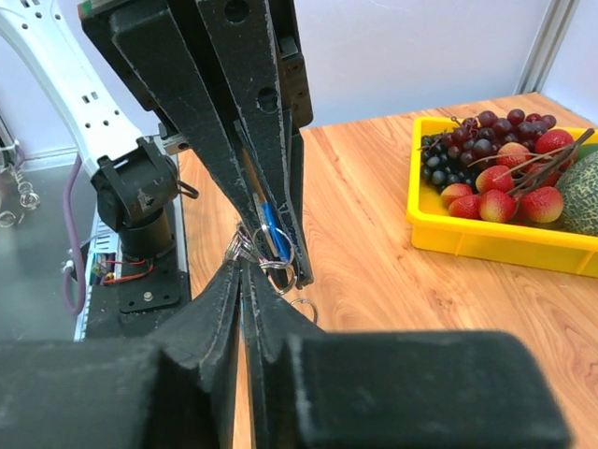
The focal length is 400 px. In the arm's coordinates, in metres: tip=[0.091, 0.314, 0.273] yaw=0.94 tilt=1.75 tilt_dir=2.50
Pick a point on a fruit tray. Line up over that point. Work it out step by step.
Fruit tray: at (562, 252)
Spot straight below the gripper: below the picture
Gap right in the picture ≈ 0.331 m
Gap up in the picture ≈ 0.206 m
Picture right, in the arm's axes = (cos(yaw), sin(yaw)) = (cos(0.94), sin(0.94)) = (0.590, 0.808)
Picture up, in the arm's axes = (-sin(yaw), cos(yaw)) = (-0.808, 0.590)
Move = gap right × picture right + gap up × picture up = 0.331 × (0.590, 0.808) + 0.206 × (-0.808, 0.590) = (0.029, 0.389) m
Target = tip + move = (0.091, 0.314) + (0.029, 0.389) = (0.120, 0.703) m
Distance to move = √(0.029² + 0.389²) = 0.390 m
Lined up already (within 0.02 m)? 0.390 ≥ 0.02, so no
